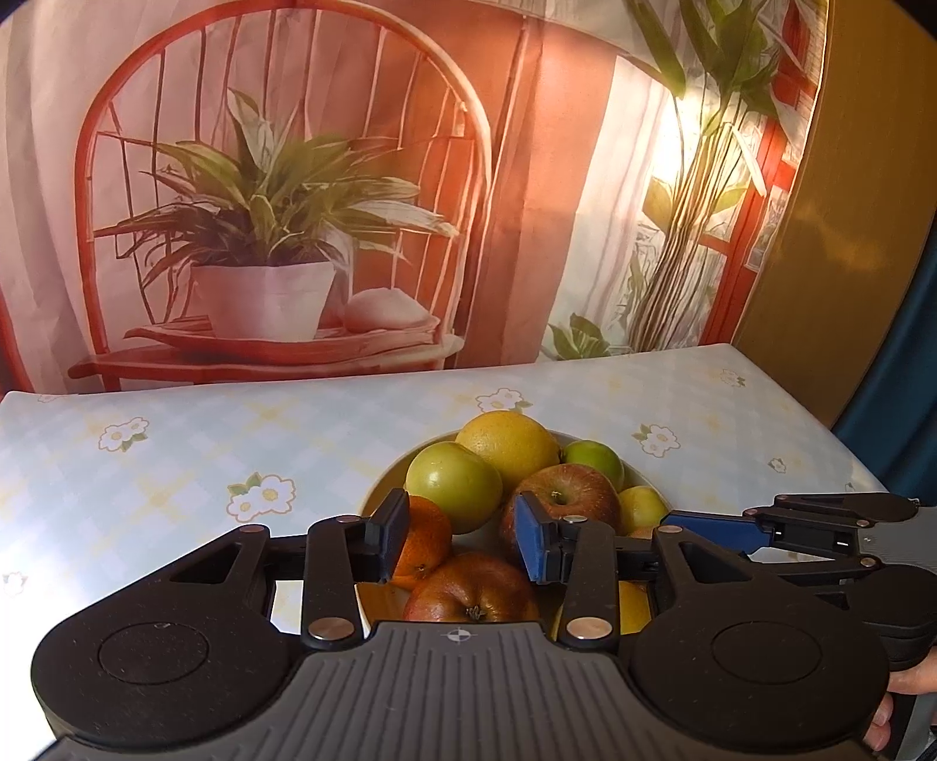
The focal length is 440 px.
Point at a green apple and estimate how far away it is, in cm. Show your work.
Pixel: (447, 474)
Edges: (420, 452), (491, 515)
Size in pixels = √((491 − 420)² + (515 − 452)²) = 95 px
Real size ≈ 4.5 cm
Depth = focal length × real size / size in pixels = 440 × 4.5 / 95 = 20.8 cm
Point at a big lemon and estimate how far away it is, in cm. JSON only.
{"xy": [512, 442], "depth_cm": 23.7}
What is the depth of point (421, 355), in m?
0.484
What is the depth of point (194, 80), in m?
0.235
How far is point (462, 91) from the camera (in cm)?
31.6
